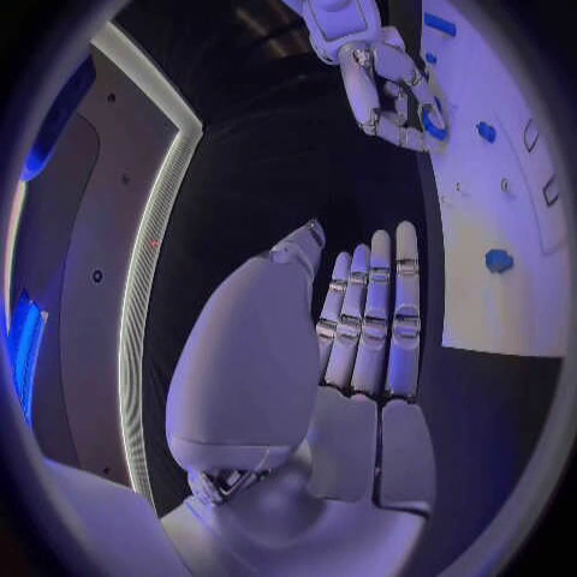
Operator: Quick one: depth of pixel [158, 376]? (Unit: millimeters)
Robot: Pixel [158, 376] sits about 869 millimeters away.
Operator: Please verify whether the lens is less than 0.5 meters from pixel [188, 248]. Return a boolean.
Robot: false
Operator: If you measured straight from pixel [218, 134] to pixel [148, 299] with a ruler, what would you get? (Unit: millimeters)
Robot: Just about 1326 millimeters.
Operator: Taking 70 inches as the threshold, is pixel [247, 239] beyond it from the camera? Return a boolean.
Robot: false
